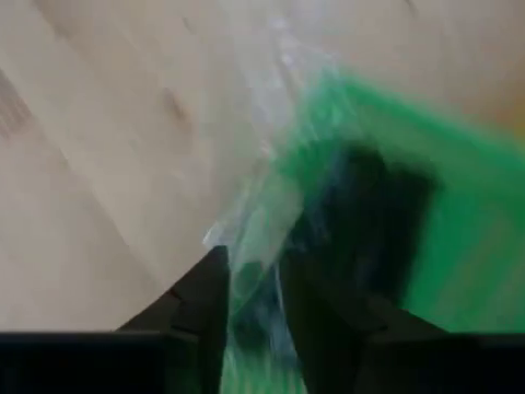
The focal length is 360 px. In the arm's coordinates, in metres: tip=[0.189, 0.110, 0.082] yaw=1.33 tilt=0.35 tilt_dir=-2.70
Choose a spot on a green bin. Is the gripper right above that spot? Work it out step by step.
Green bin: at (435, 241)
Going straight down, the gripper lands at: (274, 220)
Error right in the image ≈ 0.081 m
Error up in the image ≈ -0.009 m
Image right, in the arm's axes = (cos(yaw), sin(yaw)) = (cos(1.33), sin(1.33)) = (0.238, 0.971)
Image up, in the arm's axes = (-sin(yaw), cos(yaw)) = (-0.971, 0.238)
Move = error right · image right + error up · image up = 0.081 · (0.238, 0.971) + (-0.009) · (-0.971, 0.238) = (0.028, 0.077) m
Goal = tip + move = (0.189, 0.110) + (0.028, 0.077) = (0.217, 0.187) m
Distance to move = √(0.028² + 0.077²) = 0.082 m
Lined up (within 0.02 m)? 0.082 ≥ 0.02, so no
